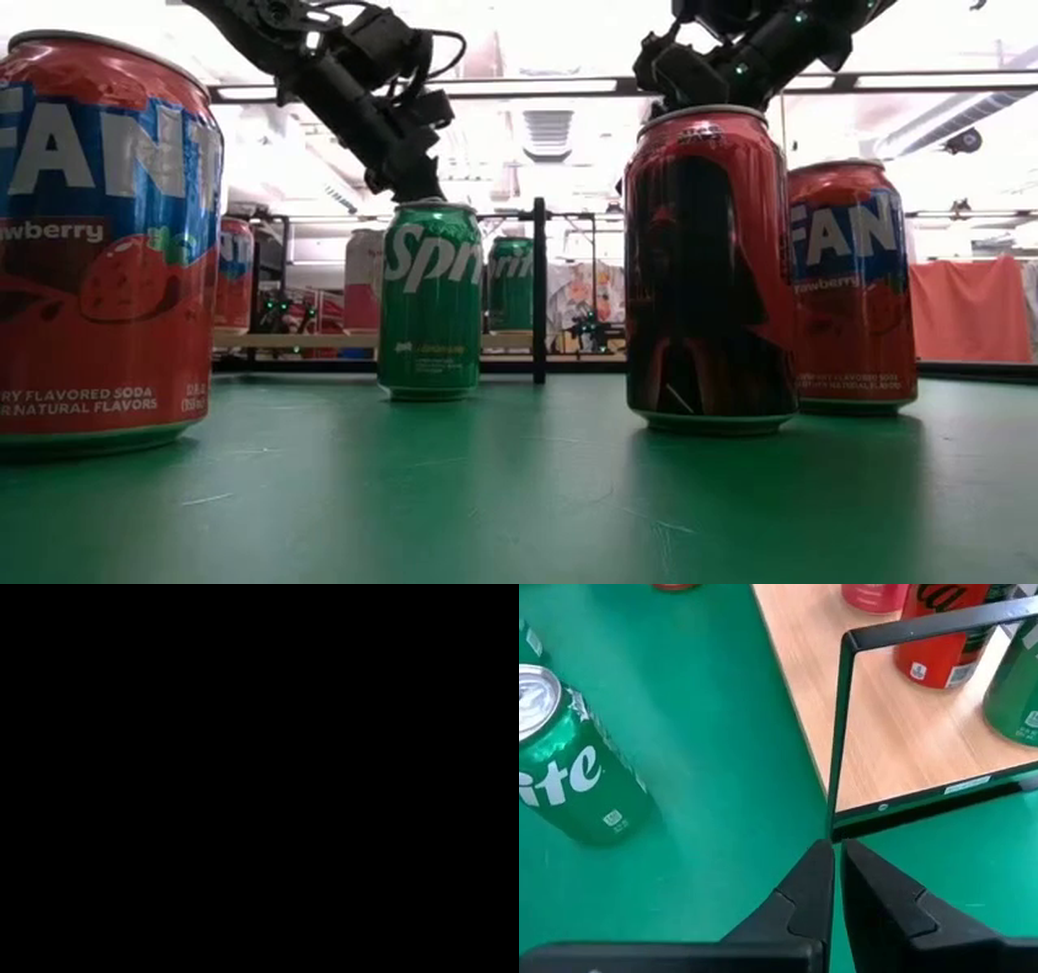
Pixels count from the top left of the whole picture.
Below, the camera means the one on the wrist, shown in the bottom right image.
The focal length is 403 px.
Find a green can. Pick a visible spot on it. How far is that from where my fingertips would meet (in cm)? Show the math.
Where the fingertips would meet: pixel (844, 859), depth ≈ 10.9 cm
Green can: pixel (539, 758), depth ≈ 20.1 cm
Forward = object depth - fingertip depth = 20.1 - 10.9 = 9.2 cm
Right of the fingertips ≈ -14.5 cm
Down from the fingertips ≈ -3.5 cm
Distance = sqrt(forward^2 + right^2 + down^2) = sqrt(9.2^2 + (-14.5)^2 + (-3.5)^2) = 17.5 cm
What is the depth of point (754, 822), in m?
0.303
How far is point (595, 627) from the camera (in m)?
0.415
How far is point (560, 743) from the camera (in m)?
0.206
